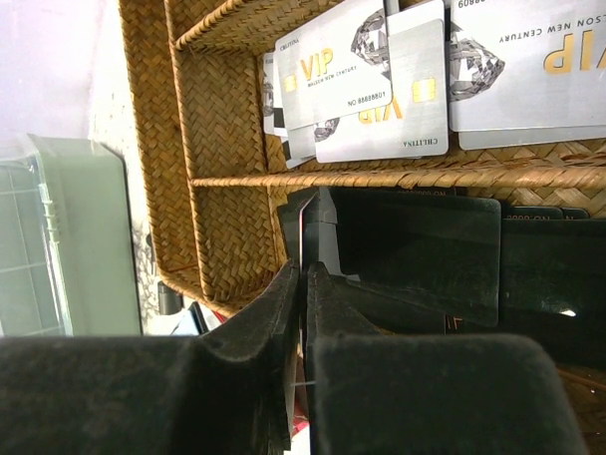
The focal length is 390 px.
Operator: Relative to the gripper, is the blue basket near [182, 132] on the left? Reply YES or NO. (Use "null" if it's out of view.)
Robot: null
